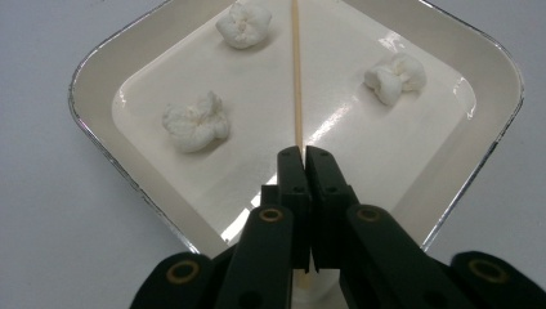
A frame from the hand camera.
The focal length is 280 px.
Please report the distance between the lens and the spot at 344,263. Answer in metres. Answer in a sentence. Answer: The spot at 344,263 has a depth from the camera of 0.073 meters.
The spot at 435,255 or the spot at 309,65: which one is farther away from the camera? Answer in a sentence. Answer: Of the spot at 435,255 and the spot at 309,65, the one farther from the camera is the spot at 309,65.
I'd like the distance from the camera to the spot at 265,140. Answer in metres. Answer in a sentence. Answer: The depth at the spot at 265,140 is 0.123 meters.
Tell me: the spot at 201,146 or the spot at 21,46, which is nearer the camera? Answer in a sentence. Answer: Of the spot at 201,146 and the spot at 21,46, the camera is closer to the spot at 201,146.
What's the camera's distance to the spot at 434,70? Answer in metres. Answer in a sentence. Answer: The spot at 434,70 lies at roughly 0.138 meters from the camera.
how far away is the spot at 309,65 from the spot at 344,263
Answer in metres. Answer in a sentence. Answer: The real-world distance between the spot at 344,263 and the spot at 309,65 is approximately 0.098 meters.
